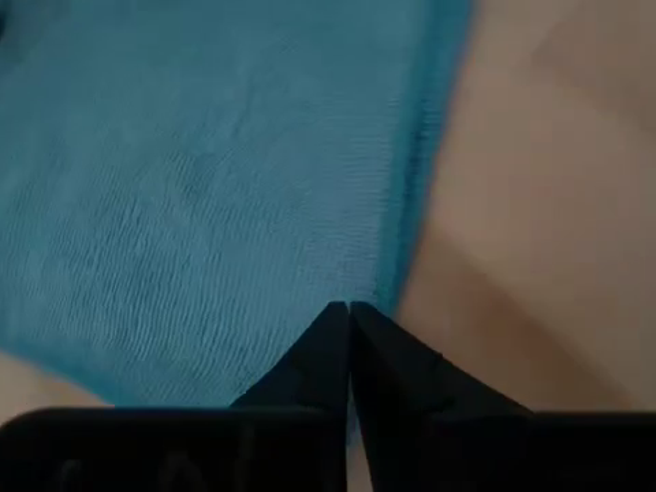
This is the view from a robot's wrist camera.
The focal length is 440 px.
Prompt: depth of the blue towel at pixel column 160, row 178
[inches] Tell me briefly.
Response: About 5.9 inches from the camera.

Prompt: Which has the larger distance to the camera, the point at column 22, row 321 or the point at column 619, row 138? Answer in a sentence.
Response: The more distant is the point at column 22, row 321.

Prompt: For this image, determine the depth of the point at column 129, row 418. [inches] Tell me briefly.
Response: Close to 1.3 inches.

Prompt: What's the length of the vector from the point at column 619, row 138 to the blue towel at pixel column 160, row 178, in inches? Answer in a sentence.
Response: It comes to 5.2 inches.

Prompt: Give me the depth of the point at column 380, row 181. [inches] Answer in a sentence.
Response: I'd estimate 4.7 inches.

